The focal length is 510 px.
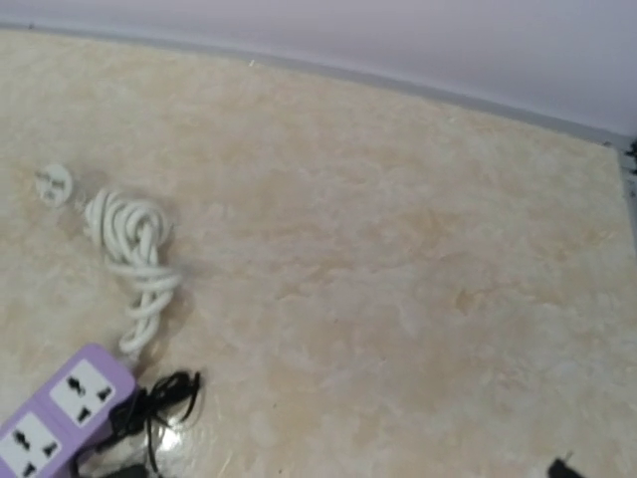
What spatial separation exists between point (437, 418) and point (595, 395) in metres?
0.137

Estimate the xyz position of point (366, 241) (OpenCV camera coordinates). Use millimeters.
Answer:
(45, 2, 425)

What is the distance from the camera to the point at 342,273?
0.406 metres

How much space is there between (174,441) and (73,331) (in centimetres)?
11.5

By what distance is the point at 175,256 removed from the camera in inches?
15.78

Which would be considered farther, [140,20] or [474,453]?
[140,20]

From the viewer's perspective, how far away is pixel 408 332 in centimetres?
38.3

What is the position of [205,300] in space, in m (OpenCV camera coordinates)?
(-0.082, 0.047, 0.382)

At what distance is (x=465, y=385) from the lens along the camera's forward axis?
1.189 ft

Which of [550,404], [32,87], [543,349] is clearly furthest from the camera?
[32,87]

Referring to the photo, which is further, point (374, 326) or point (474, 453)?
point (374, 326)

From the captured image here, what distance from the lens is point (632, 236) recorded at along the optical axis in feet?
1.499

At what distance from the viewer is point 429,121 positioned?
512mm

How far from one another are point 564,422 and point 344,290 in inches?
7.88

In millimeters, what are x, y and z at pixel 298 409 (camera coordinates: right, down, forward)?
(-11, 119, 343)

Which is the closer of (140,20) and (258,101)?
(258,101)

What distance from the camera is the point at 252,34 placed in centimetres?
55.2

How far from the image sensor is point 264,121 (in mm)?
491

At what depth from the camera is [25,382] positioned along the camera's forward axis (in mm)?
332

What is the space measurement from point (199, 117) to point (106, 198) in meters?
0.152

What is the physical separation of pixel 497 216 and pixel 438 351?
150mm

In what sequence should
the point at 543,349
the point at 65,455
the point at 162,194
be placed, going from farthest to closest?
the point at 162,194 → the point at 543,349 → the point at 65,455

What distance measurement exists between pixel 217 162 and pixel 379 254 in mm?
169
